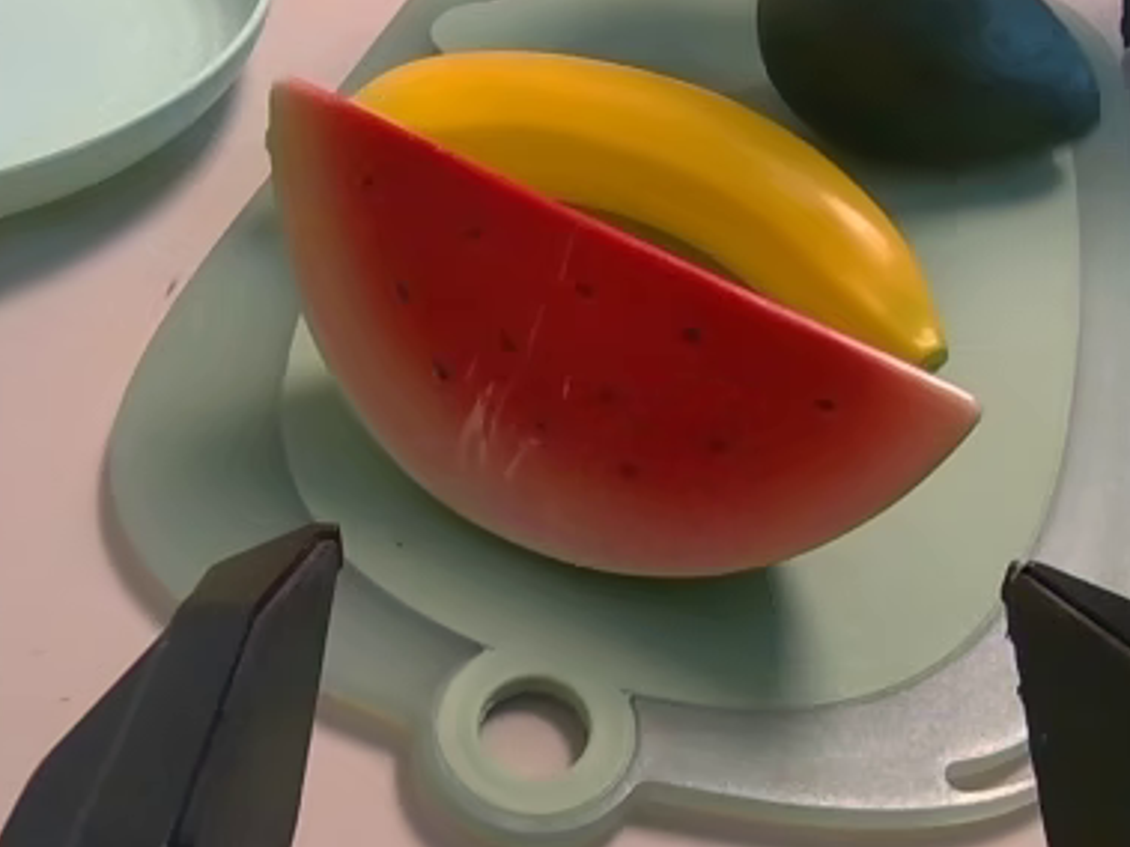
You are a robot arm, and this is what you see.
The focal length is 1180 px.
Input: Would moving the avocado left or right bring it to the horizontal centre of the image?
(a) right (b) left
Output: b
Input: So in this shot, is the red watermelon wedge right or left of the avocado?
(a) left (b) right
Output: a
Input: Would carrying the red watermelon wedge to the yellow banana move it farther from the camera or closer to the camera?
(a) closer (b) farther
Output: b
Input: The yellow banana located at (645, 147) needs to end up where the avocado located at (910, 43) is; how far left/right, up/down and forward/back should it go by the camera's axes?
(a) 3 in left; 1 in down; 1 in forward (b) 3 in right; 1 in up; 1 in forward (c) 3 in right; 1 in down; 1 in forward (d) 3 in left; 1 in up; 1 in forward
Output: b
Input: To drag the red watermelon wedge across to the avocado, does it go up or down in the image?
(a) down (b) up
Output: b
